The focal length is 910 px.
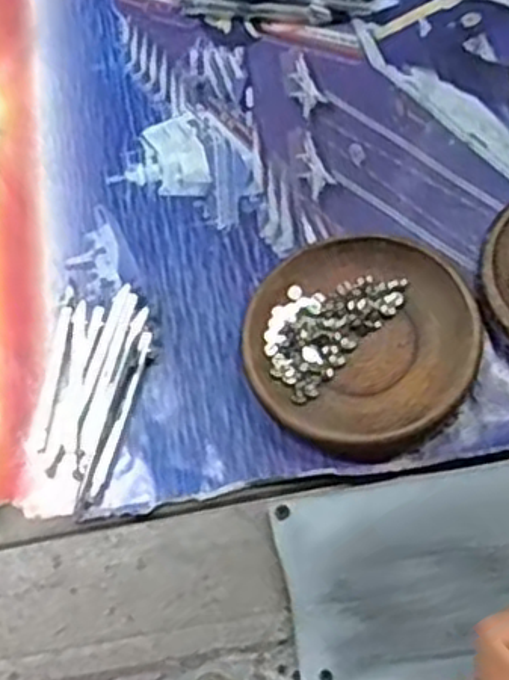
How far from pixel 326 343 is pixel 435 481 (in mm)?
89

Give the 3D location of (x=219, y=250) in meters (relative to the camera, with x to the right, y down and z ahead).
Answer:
(-0.018, -0.047, 0.497)

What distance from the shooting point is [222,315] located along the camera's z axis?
47.9cm

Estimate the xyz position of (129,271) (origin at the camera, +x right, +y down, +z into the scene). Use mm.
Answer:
(-66, -36, 498)

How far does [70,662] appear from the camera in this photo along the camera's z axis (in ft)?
1.342

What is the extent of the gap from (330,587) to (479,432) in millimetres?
103

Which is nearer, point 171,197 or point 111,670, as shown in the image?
point 111,670

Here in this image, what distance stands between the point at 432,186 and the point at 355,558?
209 mm

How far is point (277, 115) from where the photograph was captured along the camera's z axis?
20.90 inches

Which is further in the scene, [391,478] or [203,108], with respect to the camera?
[203,108]

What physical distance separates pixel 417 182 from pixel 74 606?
0.923 ft

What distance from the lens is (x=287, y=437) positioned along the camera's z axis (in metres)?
0.439

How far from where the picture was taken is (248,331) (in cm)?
45.3

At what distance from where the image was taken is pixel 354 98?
0.528 meters

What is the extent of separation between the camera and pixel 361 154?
51.3cm

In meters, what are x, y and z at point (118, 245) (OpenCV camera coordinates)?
(-0.072, -0.050, 0.507)

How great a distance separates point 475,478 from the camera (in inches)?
16.27

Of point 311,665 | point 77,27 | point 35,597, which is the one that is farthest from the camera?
point 77,27

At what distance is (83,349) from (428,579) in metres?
0.208

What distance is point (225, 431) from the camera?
1.473 feet

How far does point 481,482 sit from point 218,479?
124 mm

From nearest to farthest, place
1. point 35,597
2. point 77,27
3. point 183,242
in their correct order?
point 35,597 < point 183,242 < point 77,27

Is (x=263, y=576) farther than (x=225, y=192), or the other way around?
(x=225, y=192)
